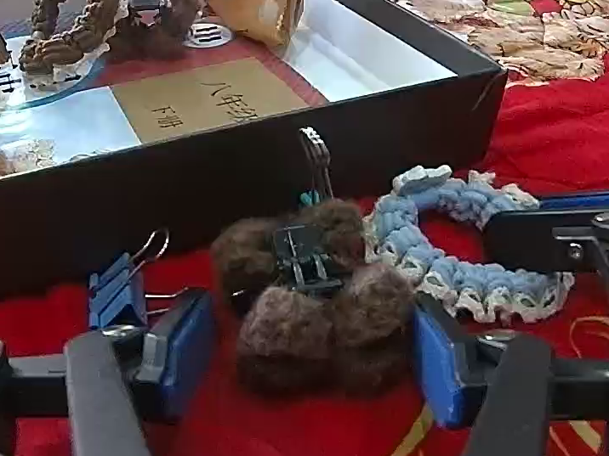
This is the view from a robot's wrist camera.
### Toward the blue crochet scrunchie: must the black box at (18, 233) shift left or right in the frame?
right

### Imagine someone sliding the brown furry hair clip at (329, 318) over to the blue crochet scrunchie. Right or left, in the image?
right

### Is the brown furry hair clip less than 6 cm wide from edge to edge?
Yes.

### In this photo, would you say the brown furry hair clip is down or up from the black box at (18, 233)?
down

